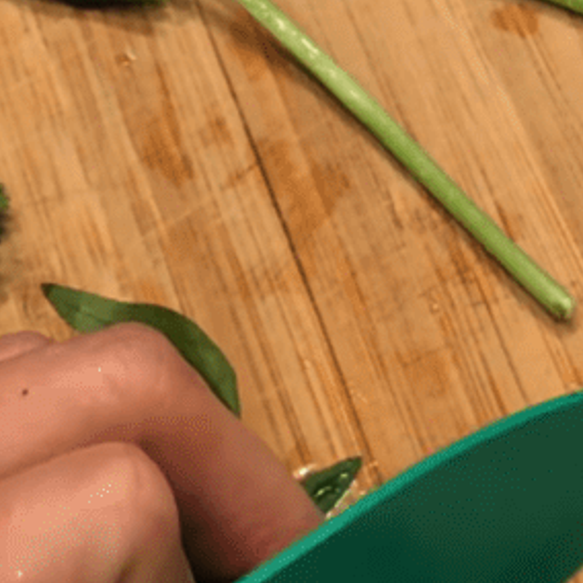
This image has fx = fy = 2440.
Input: Depth estimate for point (581,214), please. A rough figure will do.
Output: 348 mm
Input: Depth estimate for the green leafy herb at (159,321), please. A rough figure will do.
Output: 333 mm
Input: Depth estimate for the cilantro stem at (261,17), please. A rough figure will do.
Output: 357 mm
